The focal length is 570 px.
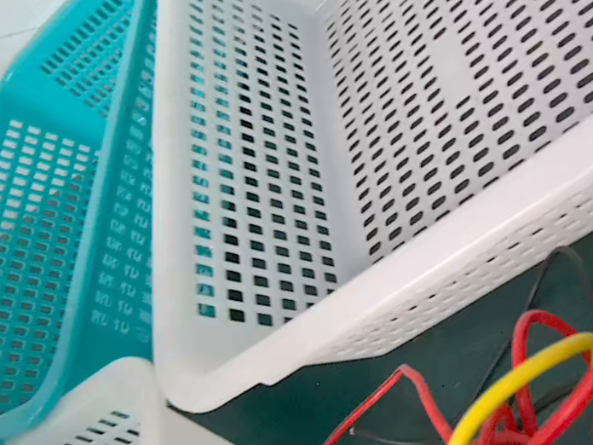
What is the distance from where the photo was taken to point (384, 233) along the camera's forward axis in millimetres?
329

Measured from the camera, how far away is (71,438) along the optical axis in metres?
0.32

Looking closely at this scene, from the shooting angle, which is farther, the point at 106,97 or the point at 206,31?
the point at 106,97

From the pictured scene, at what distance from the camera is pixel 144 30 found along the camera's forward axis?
0.42 m

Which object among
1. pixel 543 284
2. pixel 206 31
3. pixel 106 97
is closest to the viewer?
pixel 543 284

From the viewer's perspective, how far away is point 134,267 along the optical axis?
37.3 centimetres

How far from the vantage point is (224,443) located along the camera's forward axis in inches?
11.61

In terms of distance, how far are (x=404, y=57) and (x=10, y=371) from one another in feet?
1.31

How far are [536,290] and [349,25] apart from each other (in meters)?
0.25

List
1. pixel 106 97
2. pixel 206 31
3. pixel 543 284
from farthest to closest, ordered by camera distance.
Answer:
pixel 106 97, pixel 206 31, pixel 543 284

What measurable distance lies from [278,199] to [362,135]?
0.239ft

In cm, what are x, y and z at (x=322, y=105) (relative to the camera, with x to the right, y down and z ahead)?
(2.3, -7.5, 41.2)

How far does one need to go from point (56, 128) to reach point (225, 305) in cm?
41.7

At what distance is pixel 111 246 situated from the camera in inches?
14.33

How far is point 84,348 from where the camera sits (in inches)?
12.95

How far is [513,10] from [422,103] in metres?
0.07

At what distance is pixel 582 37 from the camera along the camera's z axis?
270mm

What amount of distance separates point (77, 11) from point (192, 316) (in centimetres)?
37.2

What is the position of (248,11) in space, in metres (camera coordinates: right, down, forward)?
(-0.026, -0.136, 0.436)

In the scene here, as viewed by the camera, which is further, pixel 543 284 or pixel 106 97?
pixel 106 97

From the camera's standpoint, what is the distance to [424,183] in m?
0.32

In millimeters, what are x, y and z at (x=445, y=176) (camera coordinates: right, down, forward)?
(83, -24, 308)
